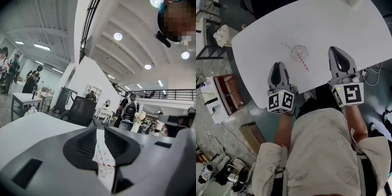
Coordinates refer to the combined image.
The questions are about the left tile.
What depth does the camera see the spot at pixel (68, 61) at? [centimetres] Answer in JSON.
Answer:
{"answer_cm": 306.9}
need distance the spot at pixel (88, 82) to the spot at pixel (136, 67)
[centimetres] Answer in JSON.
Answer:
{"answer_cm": 638.2}
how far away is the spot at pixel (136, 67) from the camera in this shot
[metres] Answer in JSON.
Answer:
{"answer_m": 5.923}
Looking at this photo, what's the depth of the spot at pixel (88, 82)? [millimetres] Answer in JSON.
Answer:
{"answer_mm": 3923}
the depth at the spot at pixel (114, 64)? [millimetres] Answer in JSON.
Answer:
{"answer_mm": 6994}
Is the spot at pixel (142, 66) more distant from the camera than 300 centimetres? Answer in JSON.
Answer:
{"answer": true}
